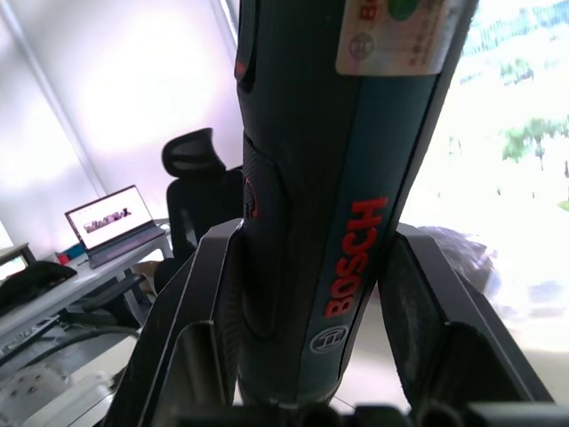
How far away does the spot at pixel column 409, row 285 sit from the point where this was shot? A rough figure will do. 7 cm.
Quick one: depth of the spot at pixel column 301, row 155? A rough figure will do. 6 cm.
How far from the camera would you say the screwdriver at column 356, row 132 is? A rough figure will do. 6 cm.
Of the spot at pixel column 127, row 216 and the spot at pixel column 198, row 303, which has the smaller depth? The spot at pixel column 198, row 303.
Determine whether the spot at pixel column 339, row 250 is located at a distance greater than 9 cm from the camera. No.
